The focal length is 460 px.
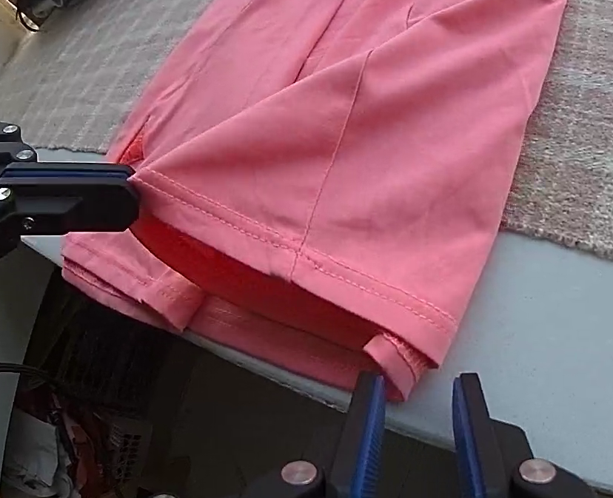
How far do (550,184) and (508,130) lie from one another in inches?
0.92

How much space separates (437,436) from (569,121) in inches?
4.69

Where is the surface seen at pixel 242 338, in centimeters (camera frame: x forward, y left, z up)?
(16.7, 2.5, -3.3)

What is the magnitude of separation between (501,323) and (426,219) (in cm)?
4.0

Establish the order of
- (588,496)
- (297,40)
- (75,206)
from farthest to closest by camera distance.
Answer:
(297,40)
(75,206)
(588,496)

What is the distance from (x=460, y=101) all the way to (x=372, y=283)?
7.2cm

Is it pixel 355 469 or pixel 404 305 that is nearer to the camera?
pixel 355 469

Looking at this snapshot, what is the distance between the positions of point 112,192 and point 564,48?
17.6 cm

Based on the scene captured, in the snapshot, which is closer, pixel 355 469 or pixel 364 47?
pixel 355 469

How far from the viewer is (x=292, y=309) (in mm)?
146

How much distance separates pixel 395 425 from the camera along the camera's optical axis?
0.131m

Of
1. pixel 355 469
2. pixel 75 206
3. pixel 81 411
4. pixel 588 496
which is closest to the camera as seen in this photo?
pixel 588 496

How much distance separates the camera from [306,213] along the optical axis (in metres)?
0.138

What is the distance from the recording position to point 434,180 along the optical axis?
0.138 meters

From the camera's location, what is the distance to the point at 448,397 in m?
0.127

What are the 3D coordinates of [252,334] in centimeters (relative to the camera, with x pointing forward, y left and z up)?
(16.6, 2.1, -3.1)

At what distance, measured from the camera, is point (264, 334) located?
164 mm

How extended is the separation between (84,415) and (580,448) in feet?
3.366

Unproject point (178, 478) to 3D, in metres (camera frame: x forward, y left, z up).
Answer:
(0.982, 0.340, -0.539)

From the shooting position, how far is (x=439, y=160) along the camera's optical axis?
140 millimetres

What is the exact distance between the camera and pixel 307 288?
0.130m

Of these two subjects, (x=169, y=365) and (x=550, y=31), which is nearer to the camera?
(x=550, y=31)

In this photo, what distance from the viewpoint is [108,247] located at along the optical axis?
0.682ft
